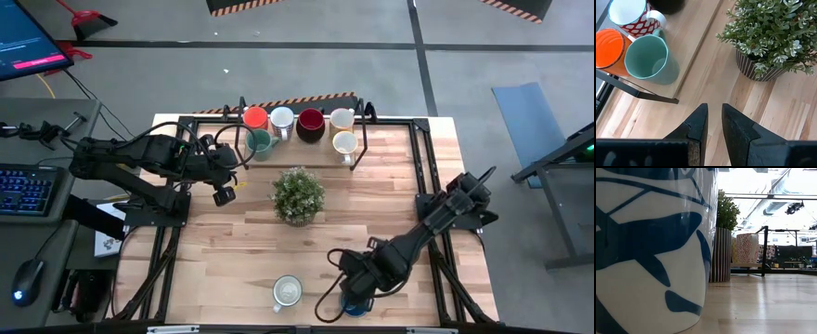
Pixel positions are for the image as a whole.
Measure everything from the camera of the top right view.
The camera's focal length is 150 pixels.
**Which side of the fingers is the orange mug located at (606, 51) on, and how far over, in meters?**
About 0.213m to the left.

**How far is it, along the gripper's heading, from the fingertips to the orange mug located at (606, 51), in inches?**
It's 8.5in.

